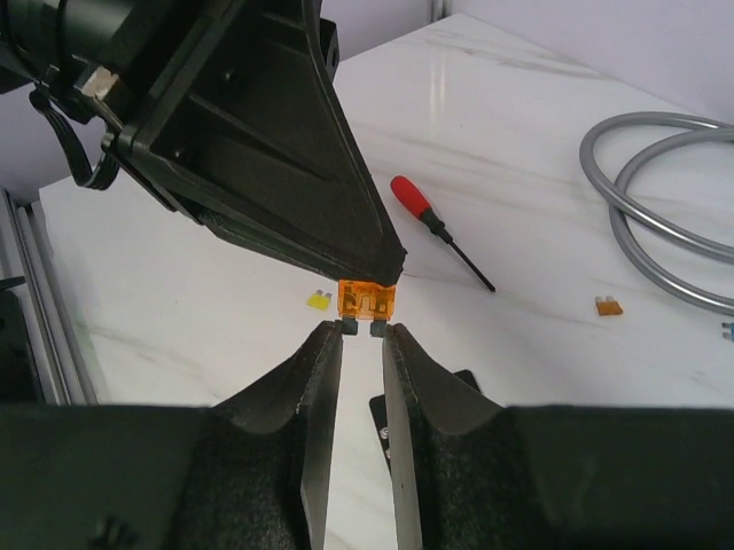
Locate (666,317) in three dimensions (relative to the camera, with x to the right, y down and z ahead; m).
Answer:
(0.250, 0.034, 0.377)

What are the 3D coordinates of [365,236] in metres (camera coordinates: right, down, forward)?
(-0.002, -0.013, 0.137)

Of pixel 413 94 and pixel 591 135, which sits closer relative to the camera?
pixel 591 135

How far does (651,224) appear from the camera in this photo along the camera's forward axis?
420mm

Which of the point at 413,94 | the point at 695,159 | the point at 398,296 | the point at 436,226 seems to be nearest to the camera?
the point at 398,296

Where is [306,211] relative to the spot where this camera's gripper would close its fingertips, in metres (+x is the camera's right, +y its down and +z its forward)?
(-0.014, -0.038, -0.012)

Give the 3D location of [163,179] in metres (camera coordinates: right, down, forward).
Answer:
(-0.064, -0.030, 0.138)

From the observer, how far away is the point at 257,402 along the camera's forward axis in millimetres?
80

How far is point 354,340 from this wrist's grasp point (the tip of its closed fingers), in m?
0.241

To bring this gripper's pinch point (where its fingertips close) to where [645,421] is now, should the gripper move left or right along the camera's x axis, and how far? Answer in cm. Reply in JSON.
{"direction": "right", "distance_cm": 2.6}

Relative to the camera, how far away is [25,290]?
45.4 centimetres

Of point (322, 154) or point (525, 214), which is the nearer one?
point (322, 154)

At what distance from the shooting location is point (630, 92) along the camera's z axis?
22.76 inches

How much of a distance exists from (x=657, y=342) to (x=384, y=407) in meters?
0.229

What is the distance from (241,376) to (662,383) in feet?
1.094

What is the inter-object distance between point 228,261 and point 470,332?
0.247 metres

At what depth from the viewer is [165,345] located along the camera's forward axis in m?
0.400

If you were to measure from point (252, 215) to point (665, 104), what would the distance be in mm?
617

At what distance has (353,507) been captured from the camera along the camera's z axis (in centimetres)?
30.6

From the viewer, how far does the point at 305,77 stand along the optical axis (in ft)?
0.472

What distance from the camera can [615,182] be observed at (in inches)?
18.49

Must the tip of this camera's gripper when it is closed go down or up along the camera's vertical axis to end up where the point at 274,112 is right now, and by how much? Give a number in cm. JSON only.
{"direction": "up", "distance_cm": 7.0}

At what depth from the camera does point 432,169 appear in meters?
0.518

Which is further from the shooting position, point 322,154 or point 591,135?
point 591,135

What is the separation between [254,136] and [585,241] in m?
0.385

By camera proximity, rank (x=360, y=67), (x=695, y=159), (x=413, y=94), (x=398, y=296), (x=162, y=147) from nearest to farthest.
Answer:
(x=162, y=147) → (x=398, y=296) → (x=695, y=159) → (x=413, y=94) → (x=360, y=67)

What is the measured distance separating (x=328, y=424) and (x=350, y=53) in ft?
2.456
